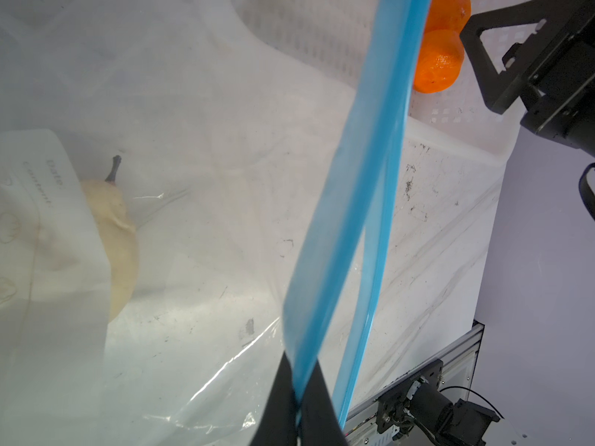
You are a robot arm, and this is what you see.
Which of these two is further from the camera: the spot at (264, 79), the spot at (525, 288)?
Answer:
the spot at (525, 288)
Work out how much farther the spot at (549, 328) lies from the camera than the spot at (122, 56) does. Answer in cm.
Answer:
approx. 39.4 cm
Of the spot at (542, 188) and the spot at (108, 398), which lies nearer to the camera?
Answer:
the spot at (108, 398)
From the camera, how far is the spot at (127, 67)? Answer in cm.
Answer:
approx. 16.6 cm
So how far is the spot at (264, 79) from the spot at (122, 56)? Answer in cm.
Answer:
approx. 10.2 cm
